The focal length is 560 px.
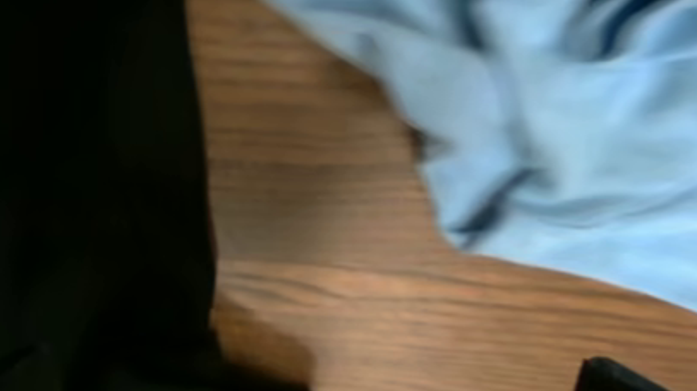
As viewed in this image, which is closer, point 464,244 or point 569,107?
point 569,107

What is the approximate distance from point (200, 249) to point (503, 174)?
117mm

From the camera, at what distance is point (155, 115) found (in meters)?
0.186

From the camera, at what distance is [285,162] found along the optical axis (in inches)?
7.88

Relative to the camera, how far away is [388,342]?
237 millimetres

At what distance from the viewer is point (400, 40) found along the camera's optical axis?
18.2 centimetres

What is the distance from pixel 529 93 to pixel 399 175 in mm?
53

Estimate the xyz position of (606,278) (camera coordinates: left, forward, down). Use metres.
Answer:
(-0.105, 0.233, 0.034)

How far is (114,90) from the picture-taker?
0.586 ft

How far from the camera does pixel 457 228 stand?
216mm

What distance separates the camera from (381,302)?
0.750ft

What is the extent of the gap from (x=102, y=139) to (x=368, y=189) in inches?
3.75

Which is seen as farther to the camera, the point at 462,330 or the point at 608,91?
the point at 462,330

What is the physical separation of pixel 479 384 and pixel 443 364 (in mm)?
21

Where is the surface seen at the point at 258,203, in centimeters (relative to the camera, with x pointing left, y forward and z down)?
(3.4, 20.5, 0.3)

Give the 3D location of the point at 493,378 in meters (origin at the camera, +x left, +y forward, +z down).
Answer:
(-0.063, 0.250, 0.080)

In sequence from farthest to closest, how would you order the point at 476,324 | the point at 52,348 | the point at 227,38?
the point at 476,324, the point at 52,348, the point at 227,38

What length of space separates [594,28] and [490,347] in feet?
0.441

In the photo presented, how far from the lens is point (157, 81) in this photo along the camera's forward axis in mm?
181

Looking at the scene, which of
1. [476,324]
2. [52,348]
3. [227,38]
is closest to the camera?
[227,38]

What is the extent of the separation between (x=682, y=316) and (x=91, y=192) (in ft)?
0.805

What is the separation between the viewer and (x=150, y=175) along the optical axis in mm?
195

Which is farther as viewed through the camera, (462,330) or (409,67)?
(462,330)
